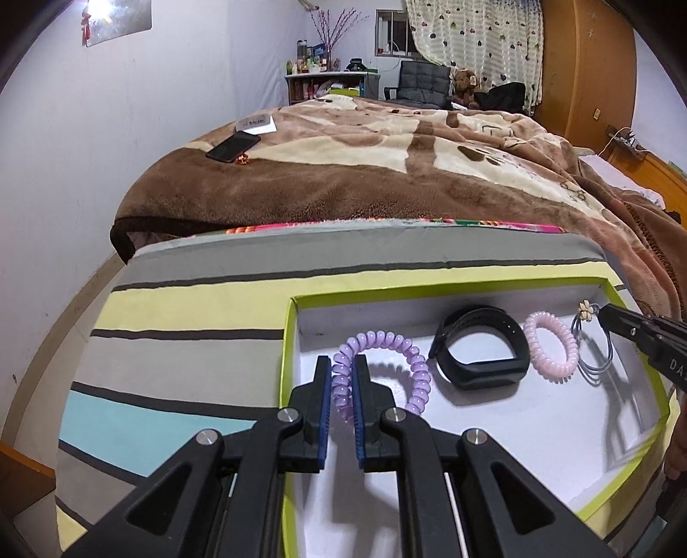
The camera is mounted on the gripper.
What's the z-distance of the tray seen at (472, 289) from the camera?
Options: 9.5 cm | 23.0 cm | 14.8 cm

14.8 cm

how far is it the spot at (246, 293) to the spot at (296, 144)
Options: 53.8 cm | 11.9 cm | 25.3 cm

53.8 cm

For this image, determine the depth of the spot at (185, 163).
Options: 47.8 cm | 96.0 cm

47.8 cm

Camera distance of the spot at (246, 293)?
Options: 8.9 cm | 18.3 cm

18.3 cm

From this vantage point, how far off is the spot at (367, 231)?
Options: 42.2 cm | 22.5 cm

22.5 cm

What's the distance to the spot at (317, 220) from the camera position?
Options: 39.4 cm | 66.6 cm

39.4 cm

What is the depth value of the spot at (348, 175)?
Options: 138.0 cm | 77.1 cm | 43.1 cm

43.1 cm

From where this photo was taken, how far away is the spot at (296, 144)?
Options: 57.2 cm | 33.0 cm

57.2 cm

